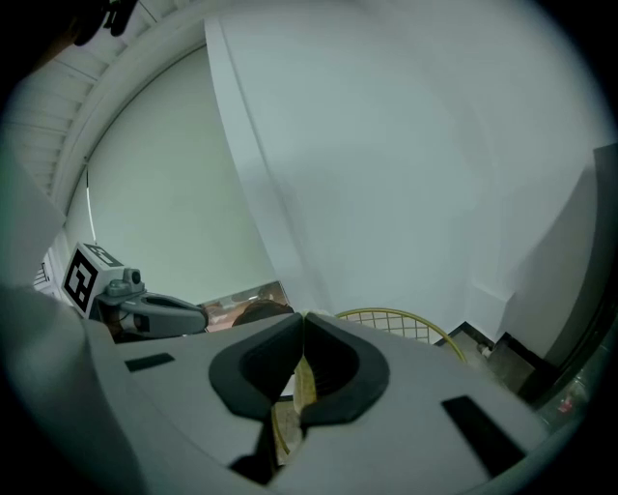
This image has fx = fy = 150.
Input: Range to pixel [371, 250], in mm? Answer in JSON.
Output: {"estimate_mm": 498}
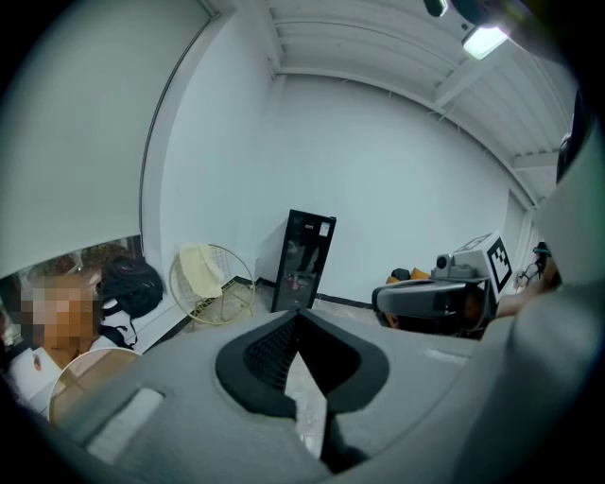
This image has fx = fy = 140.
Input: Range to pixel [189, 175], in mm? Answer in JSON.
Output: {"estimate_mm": 743}
